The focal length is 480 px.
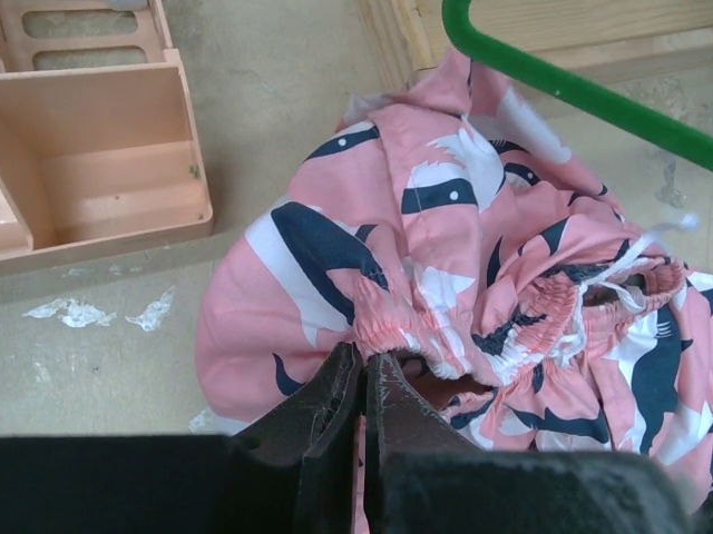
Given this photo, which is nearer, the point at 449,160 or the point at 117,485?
the point at 117,485

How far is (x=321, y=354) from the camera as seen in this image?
0.554ft

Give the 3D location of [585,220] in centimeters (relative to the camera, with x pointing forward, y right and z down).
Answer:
(20.7, 10.2, -2.1)

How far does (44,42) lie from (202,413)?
230mm

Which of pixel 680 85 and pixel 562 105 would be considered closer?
pixel 562 105

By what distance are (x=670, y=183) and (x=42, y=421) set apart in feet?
1.62

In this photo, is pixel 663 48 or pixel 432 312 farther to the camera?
pixel 663 48

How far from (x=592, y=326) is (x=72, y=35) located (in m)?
0.34

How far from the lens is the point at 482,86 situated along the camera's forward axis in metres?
0.22

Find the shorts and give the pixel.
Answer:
(491, 278)

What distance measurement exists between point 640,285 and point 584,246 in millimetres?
96

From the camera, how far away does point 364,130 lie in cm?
20.5

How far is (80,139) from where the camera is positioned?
0.26 m

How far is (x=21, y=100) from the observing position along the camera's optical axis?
215 millimetres

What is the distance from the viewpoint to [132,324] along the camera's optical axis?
0.28 meters

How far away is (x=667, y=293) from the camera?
10.46 inches

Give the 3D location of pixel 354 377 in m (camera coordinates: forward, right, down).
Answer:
(0.109, 0.000, 0.025)

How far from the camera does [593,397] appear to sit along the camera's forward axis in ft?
0.85
